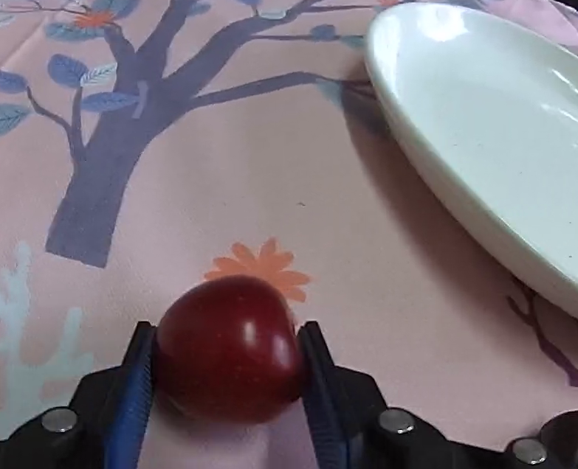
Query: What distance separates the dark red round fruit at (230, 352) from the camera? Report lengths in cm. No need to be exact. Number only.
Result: 10
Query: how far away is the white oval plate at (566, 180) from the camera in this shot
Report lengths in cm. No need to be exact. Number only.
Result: 22
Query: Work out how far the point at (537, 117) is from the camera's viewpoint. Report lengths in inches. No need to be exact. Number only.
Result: 10
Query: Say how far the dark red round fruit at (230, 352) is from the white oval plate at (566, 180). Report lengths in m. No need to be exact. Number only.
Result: 0.21
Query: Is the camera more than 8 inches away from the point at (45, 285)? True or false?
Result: False
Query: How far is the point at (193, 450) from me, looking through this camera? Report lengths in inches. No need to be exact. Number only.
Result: 4
